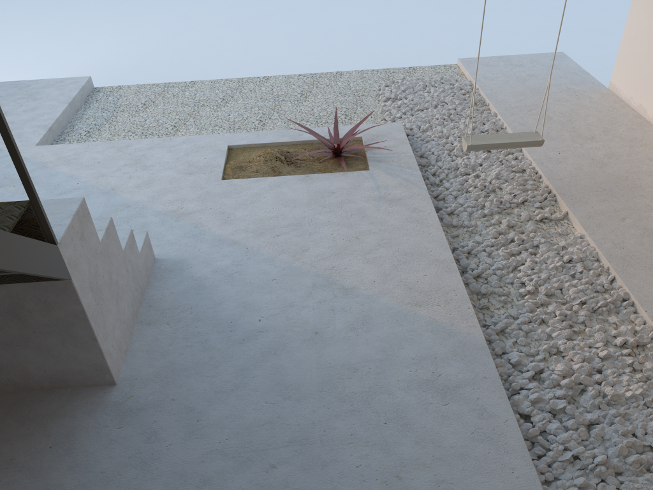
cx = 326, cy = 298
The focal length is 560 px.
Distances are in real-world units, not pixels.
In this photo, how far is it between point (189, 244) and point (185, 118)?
7.22 feet

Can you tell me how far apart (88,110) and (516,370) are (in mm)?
4576

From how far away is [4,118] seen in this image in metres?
1.68

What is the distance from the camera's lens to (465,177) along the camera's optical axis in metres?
3.86

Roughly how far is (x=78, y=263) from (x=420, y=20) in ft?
29.3

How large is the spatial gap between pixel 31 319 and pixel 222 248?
1216mm

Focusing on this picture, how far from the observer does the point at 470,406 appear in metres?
2.27

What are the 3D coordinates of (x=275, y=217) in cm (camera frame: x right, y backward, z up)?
(-31, -343, 49)

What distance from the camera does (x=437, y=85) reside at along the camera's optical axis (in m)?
5.26

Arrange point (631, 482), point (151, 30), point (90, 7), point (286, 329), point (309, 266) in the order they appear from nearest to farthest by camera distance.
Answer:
1. point (631, 482)
2. point (286, 329)
3. point (309, 266)
4. point (151, 30)
5. point (90, 7)

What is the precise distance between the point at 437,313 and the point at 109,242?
1536 mm

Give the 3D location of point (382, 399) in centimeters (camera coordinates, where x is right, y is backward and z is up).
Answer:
(23, -231, -42)

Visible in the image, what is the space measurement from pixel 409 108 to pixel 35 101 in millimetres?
3412

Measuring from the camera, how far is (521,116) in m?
4.56

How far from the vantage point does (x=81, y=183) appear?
153 inches

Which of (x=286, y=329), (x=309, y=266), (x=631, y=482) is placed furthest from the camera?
(x=309, y=266)

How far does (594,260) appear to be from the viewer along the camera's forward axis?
3.11 m

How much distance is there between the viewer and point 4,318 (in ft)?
7.13

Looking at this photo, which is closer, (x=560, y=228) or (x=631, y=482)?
(x=631, y=482)

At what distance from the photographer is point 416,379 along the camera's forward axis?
7.84 feet

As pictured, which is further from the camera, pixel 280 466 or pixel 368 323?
pixel 368 323

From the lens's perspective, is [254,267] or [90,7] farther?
[90,7]

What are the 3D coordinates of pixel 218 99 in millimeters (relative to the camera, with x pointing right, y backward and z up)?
(-1019, -5310, 1876)
